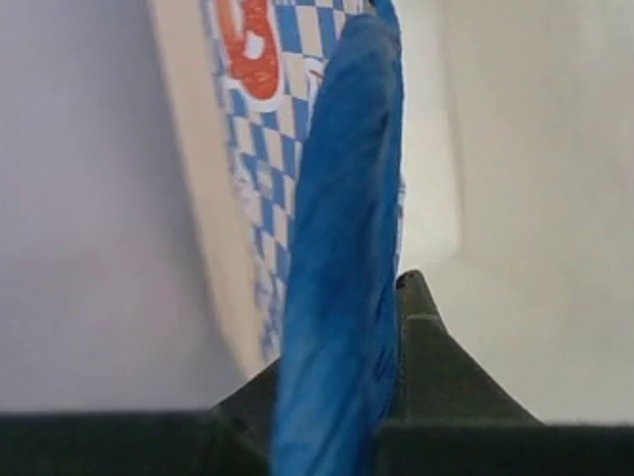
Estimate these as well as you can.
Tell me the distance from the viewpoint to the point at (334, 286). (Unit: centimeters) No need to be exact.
6cm
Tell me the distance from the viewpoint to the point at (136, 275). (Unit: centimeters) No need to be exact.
39cm
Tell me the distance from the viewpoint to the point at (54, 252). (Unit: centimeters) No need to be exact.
35cm
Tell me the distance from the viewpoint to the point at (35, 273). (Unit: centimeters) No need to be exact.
34cm
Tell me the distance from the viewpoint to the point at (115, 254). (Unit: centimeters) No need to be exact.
38cm
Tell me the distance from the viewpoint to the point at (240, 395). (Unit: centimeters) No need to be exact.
9cm
